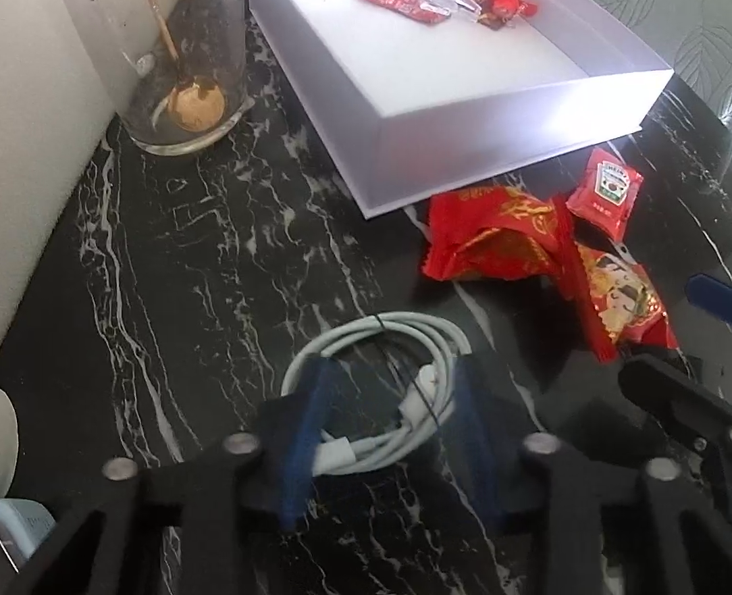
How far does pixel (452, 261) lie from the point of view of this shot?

I'd estimate 15.8 cm.

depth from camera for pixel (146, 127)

Somewhere near 16.6 cm.

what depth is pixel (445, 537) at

13.4 cm, roughly.

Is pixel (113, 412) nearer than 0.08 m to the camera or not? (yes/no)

no

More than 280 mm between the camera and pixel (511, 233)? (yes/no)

no

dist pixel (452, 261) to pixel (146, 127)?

I'd say 15.4 cm.

